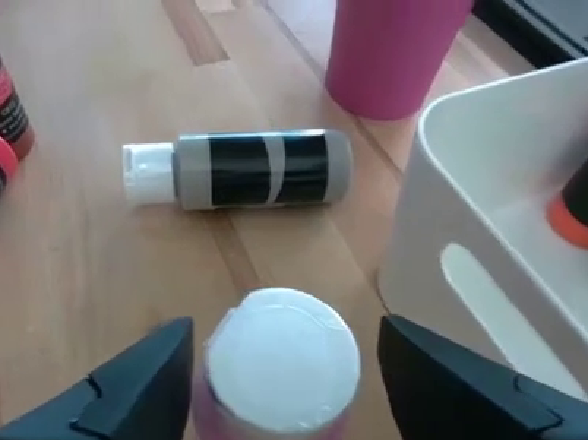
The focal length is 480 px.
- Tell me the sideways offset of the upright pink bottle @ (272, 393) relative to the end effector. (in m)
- 0.007 m left.
